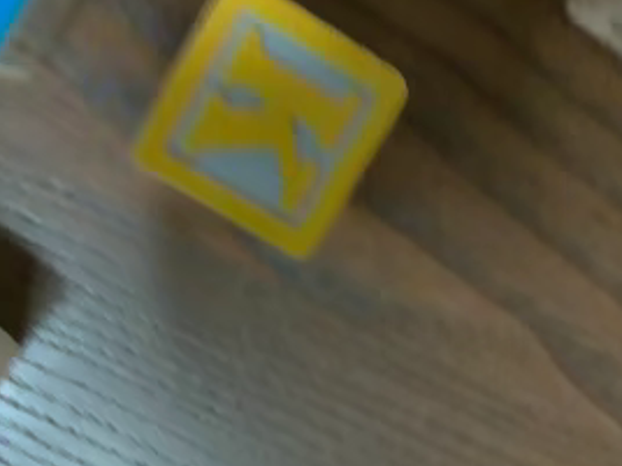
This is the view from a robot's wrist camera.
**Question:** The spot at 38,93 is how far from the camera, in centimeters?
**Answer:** Depth: 13.1 cm.

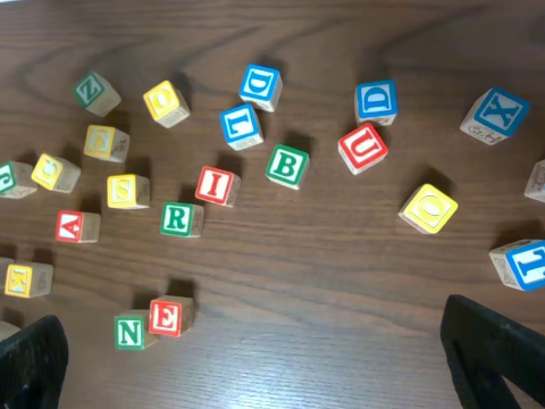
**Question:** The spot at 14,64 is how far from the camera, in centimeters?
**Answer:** Depth: 40.9 cm.

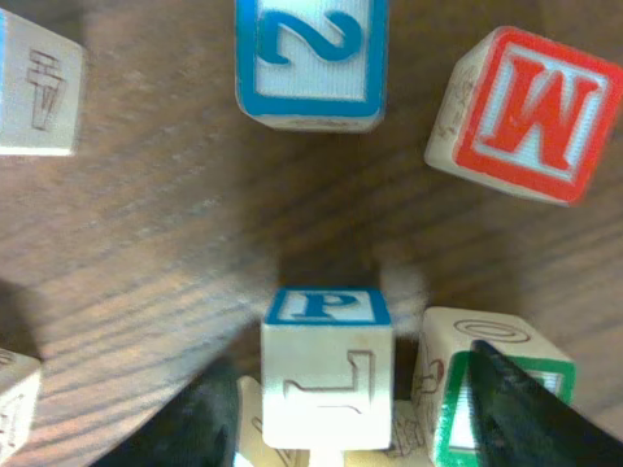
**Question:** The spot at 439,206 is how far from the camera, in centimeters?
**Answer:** Depth: 11.9 cm.

